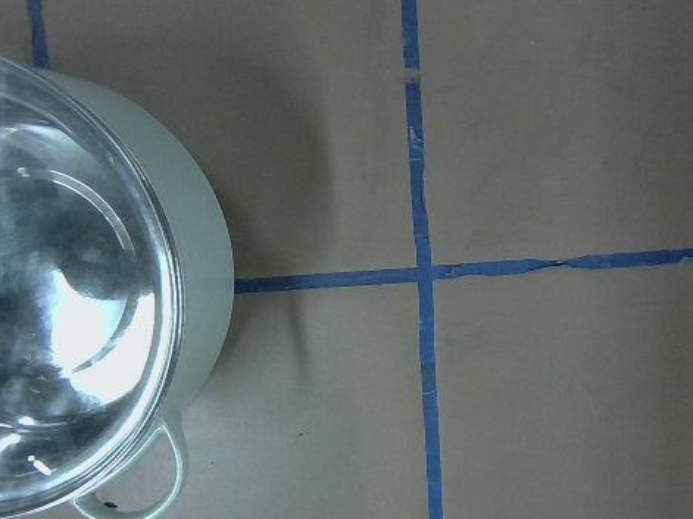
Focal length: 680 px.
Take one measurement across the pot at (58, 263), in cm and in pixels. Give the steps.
Actual span ≈ 21.7 cm
Edge pixels: (58, 75), (58, 503)
Span in pixels = 503 − 75 = 428 px
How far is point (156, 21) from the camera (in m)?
0.437
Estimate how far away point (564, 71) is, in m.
0.436
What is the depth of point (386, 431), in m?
0.479
